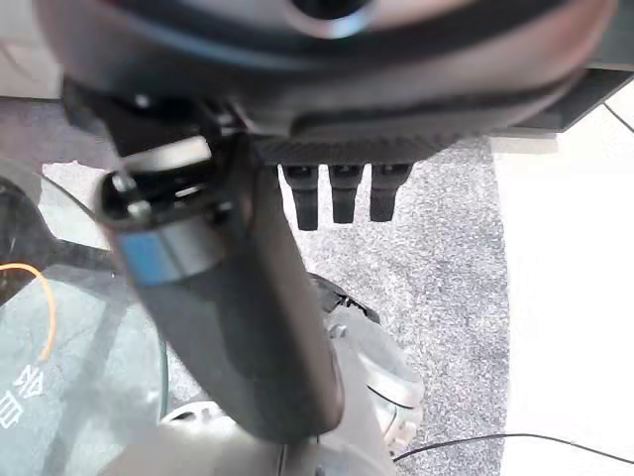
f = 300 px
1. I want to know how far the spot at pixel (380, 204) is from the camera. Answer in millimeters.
The camera is 140mm from the spot at pixel (380, 204).
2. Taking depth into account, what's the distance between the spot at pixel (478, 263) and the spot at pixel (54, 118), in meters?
About 1.023m, straight-line.
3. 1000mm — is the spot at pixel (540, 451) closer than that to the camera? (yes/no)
Yes
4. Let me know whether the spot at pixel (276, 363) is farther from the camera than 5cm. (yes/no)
Yes
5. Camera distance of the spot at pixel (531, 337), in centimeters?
Roughly 57.8cm.
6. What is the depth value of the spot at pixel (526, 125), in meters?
I'd say 0.639m.
